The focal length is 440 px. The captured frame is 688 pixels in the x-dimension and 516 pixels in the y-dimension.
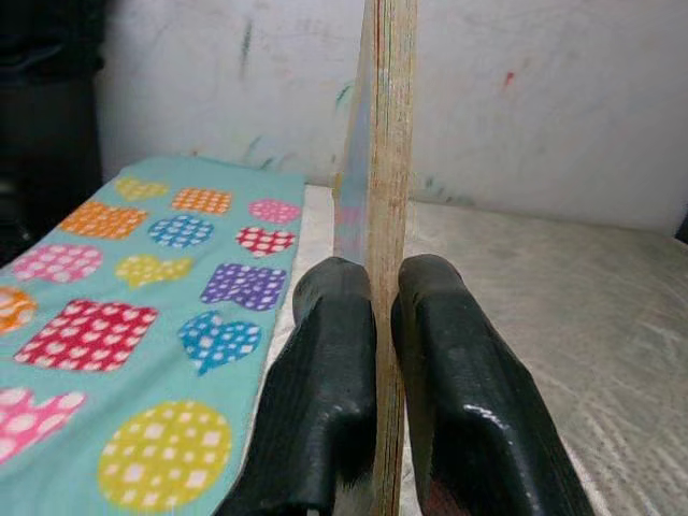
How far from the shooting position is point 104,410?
0.501 m

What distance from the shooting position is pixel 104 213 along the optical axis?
2.942ft

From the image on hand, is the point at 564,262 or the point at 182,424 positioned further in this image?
the point at 564,262

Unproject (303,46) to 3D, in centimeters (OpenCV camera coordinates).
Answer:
(-11.3, -55.0, 114.9)

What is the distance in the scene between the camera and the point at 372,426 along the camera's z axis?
0.062 metres

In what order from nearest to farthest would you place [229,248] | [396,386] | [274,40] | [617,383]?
[396,386] < [617,383] < [229,248] < [274,40]

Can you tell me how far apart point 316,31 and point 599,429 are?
1070 mm

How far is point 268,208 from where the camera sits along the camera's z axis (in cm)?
106.3

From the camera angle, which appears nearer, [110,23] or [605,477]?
[605,477]

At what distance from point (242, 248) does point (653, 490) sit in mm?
737

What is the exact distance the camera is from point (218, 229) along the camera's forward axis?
0.928m

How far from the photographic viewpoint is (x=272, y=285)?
0.787m

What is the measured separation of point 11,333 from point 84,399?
0.542ft

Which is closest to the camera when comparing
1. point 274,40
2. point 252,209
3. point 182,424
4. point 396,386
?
point 396,386

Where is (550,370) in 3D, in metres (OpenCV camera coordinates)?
(0.333, 0.188, 0.709)

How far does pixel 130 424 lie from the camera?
0.492 metres

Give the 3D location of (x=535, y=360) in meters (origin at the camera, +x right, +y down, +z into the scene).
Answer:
(0.315, 0.176, 0.725)

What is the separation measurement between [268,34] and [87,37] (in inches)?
16.45

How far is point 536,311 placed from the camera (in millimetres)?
864

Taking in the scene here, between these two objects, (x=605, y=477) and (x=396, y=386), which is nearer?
(x=396, y=386)

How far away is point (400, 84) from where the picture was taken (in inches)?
3.70

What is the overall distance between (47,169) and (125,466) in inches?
32.75

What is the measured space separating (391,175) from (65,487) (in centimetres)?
49.5
